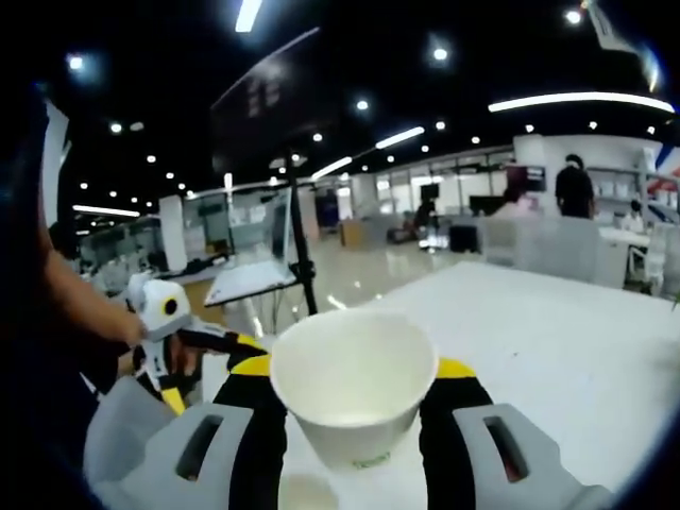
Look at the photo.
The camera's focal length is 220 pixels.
Distance from the point at x=223, y=232 to the point at x=334, y=214 in meters?
About 3.39m
Depth estimate for the point at x=468, y=139, please. [meters]
About 4.47m
Using depth, how far is the point at x=468, y=139 from the point at x=333, y=264 in meters?
About 4.50m
What's the depth to the point at x=447, y=262 in meters?
About 3.90m
Depth ordering question: the point at x=321, y=324 in front of the point at x=272, y=186 relative to the camera? Write 1 for yes and 0 for no.
1
Is the point at x=333, y=264 further away from the camera than the point at x=223, y=232? Write 1 for yes and 0 for no.
0
